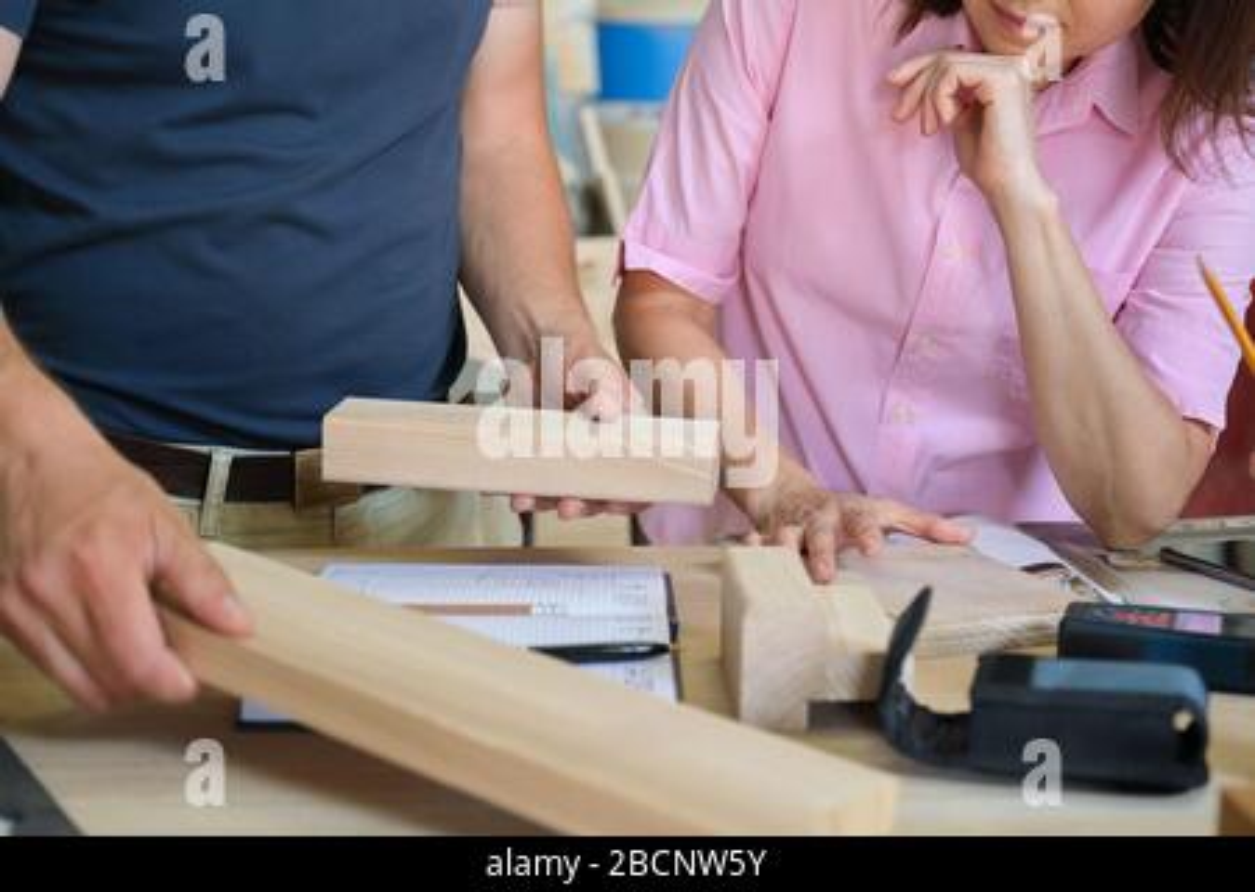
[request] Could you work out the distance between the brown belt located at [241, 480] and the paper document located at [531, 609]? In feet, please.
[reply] 1.0
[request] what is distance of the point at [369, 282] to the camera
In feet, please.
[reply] 5.9
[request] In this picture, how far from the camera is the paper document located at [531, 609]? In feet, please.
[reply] 5.1
